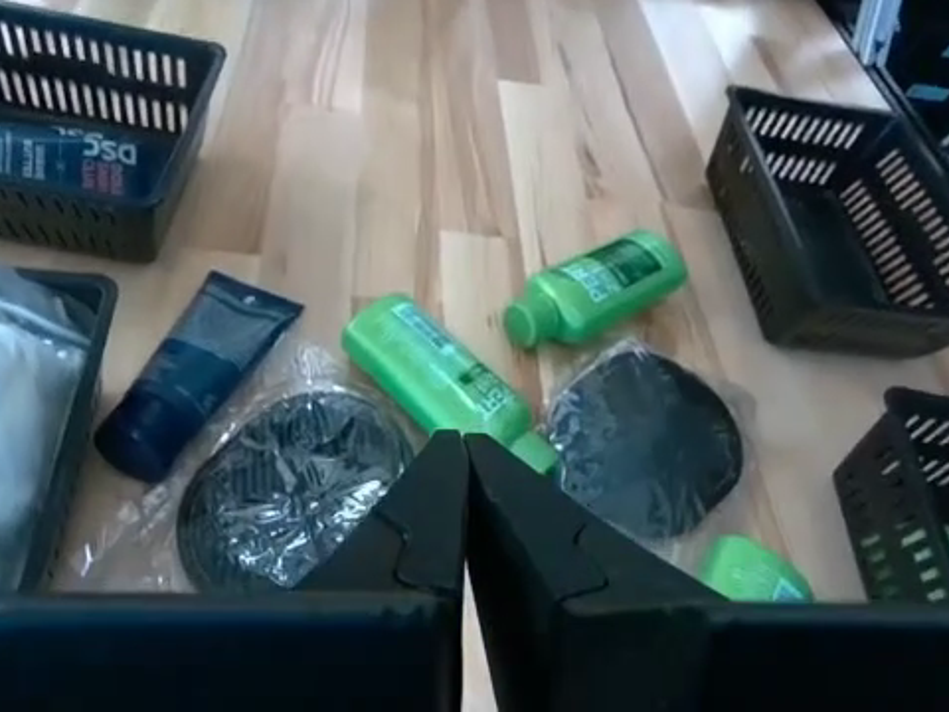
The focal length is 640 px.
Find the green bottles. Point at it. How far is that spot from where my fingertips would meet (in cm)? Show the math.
Where the fingertips would meet: at (461, 473), depth ≈ 11.0 cm
Green bottles: at (437, 370), depth ≈ 25.4 cm
Ahead = object depth - fingertip depth = 25.4 - 11.0 = 14.4 cm
Right of the fingertips ≈ 0.4 cm
Down from the fingertips ≈ -1.5 cm
Straight-line distance = sqrt(ahead^2 + right^2 + down^2) = sqrt(14.4^2 + 0.4^2 + (-1.5)^2) = 14.5 cm
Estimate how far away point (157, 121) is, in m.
0.32
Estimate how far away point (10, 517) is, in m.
0.17
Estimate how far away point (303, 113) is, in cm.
36.9
